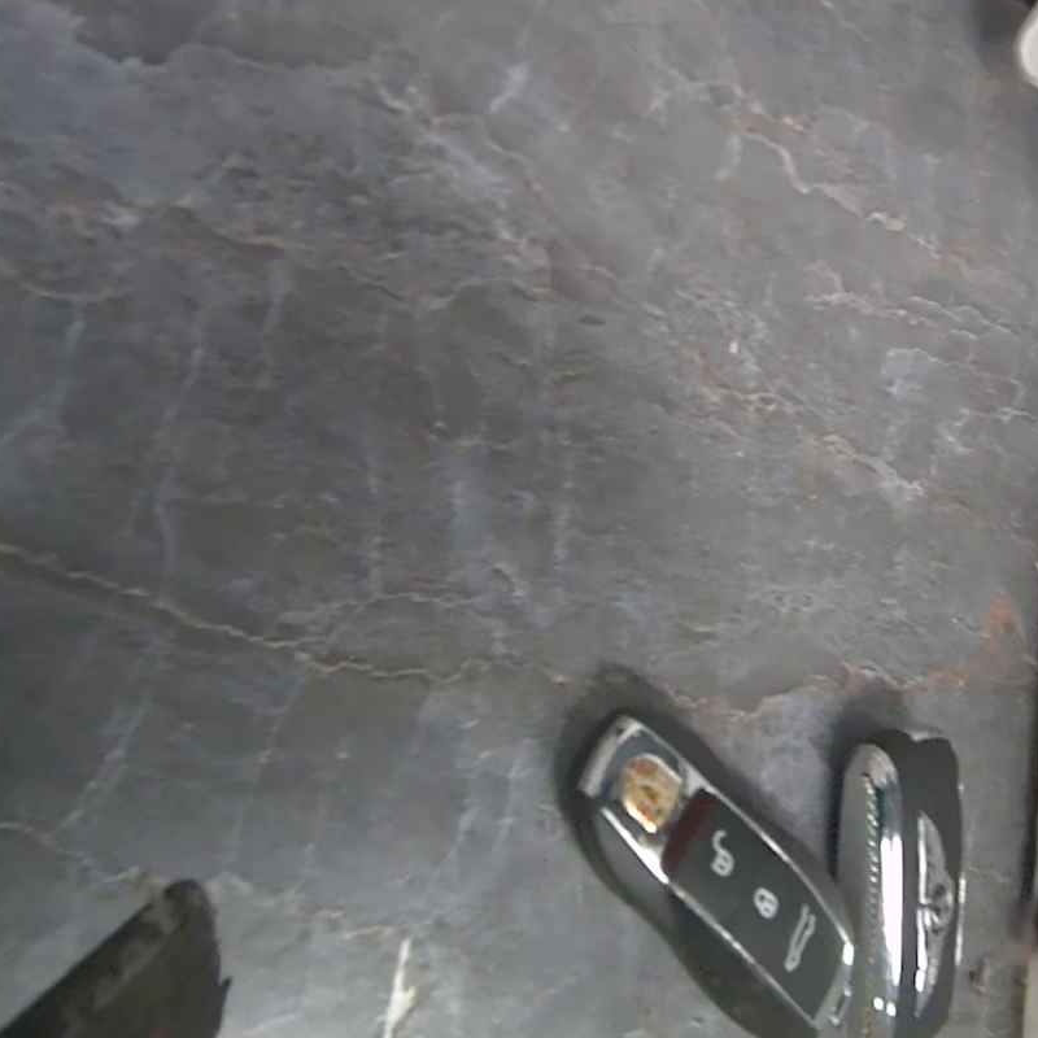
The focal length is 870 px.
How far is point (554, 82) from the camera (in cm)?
16.4
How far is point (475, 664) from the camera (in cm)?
14.9
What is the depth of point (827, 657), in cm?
20.3
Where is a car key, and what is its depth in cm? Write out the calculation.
Pixel: (736, 893)
Opposite edges: (657, 928), (772, 827)
Size in the image = sqrt((772 - 657)^2 + (928 - 827)^2) = 153 px
Real size: about 2.7 cm
Distance from the camera = focal length * real size / size in the image = 870 * 2.7 / 153 = 15.4 cm
